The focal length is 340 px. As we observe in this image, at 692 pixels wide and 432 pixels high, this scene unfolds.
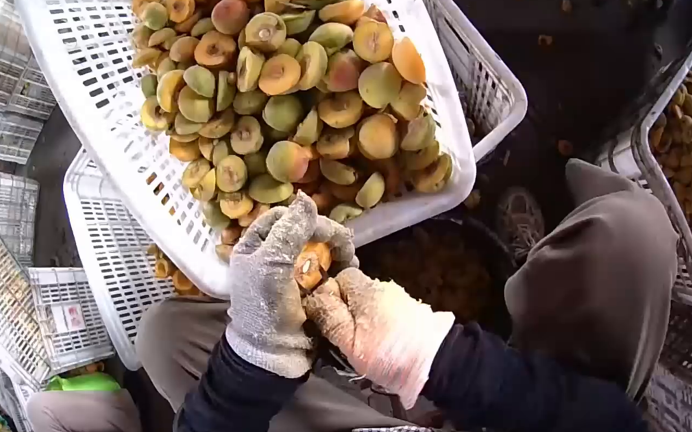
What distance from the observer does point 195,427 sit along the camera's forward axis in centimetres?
22.8

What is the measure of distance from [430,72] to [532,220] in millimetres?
418

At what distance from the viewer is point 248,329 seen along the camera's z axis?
0.687ft

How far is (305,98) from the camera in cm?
38.1

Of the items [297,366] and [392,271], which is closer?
[297,366]

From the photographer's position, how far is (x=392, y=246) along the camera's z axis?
1.981ft

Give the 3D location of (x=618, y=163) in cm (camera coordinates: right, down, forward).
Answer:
(44.5, -8.1, 40.6)

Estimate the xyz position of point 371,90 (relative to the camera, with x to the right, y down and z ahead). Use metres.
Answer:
(0.027, -0.130, 0.331)

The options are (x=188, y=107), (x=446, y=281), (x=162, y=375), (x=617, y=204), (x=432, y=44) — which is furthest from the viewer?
(x=446, y=281)

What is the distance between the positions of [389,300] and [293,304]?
0.211 ft

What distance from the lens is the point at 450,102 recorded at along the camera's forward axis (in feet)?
0.975

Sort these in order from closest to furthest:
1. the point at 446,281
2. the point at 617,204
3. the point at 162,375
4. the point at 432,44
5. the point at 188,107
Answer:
the point at 617,204, the point at 432,44, the point at 162,375, the point at 188,107, the point at 446,281

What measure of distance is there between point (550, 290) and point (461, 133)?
173mm

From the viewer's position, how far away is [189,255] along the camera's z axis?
1.266 ft

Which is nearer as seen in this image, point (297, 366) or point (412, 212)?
point (297, 366)

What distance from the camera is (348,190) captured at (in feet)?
1.352

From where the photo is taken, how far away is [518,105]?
1.196 ft

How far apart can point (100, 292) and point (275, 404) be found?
23.82 inches

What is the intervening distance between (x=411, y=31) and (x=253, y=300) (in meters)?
0.263

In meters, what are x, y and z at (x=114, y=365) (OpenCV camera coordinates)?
(-0.973, 0.642, 1.060)

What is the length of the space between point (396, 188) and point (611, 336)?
286 millimetres

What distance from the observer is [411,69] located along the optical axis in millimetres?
308
